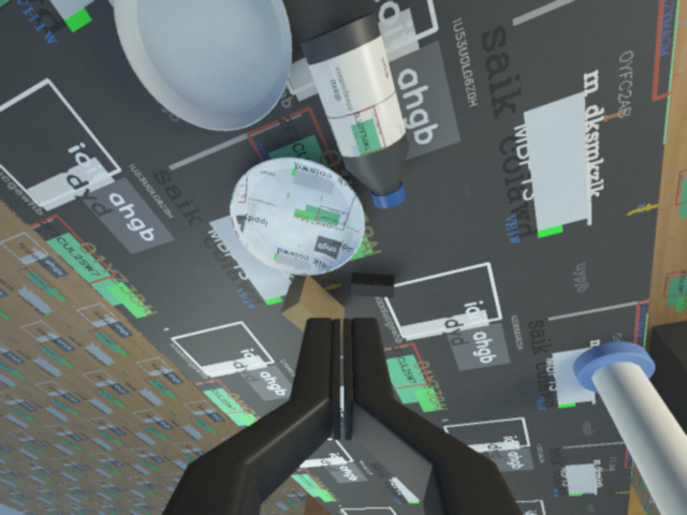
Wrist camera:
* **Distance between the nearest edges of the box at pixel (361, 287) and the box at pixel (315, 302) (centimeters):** 3.4 centimeters
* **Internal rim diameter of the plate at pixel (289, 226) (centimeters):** 14.2 centimeters
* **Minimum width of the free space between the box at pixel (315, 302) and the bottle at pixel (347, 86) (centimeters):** 14.2 centimeters
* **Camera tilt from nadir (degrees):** 37 deg
